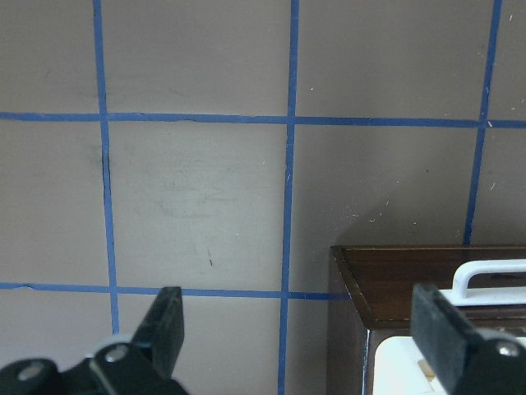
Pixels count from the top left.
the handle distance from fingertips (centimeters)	29.4
